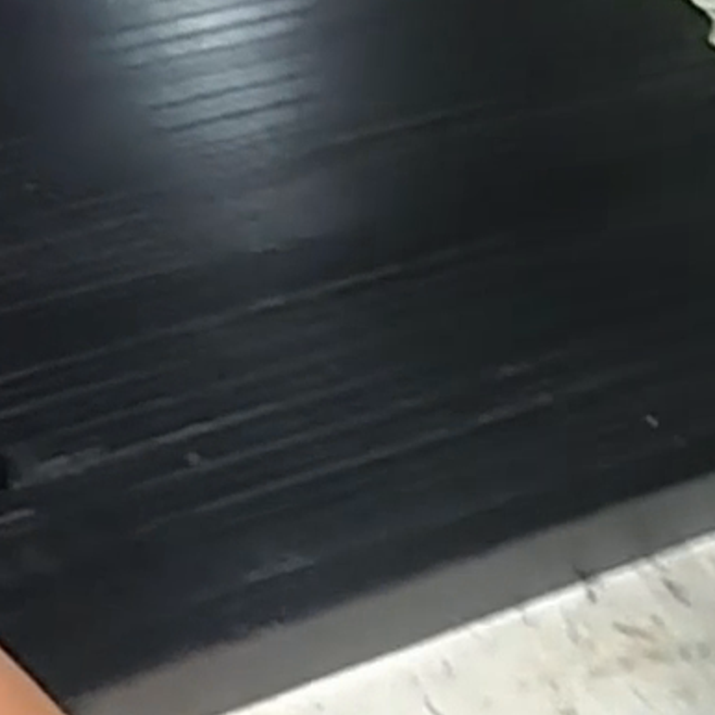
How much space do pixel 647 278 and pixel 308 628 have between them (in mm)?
193

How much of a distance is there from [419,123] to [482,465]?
0.571ft

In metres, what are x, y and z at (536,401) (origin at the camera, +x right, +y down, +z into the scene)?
(0.065, 0.016, 0.436)

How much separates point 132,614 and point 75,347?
11.7 centimetres

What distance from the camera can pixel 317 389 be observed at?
1.455ft

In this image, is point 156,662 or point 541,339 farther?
point 541,339

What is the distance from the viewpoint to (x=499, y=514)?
0.410m

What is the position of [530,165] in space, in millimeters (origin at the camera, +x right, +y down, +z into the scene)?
(75, -83, 507)

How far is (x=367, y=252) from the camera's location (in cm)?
48.2

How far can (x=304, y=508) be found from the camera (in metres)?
0.414

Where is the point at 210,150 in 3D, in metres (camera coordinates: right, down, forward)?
(-0.066, -0.093, 0.529)

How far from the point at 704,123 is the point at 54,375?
0.298 metres

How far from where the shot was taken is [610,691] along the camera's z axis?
1.398 ft

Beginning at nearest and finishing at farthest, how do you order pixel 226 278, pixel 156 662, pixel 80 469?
pixel 156 662
pixel 80 469
pixel 226 278

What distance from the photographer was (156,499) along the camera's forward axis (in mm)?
415

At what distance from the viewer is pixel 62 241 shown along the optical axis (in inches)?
19.63

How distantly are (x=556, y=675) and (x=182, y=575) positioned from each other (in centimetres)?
13.6

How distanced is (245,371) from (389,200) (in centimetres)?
10.2

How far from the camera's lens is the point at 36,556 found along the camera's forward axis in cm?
40.0

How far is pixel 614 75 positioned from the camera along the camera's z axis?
21.42 inches

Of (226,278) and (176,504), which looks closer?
(176,504)

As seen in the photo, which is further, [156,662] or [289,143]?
[289,143]

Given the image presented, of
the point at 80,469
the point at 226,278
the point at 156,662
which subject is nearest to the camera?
the point at 156,662
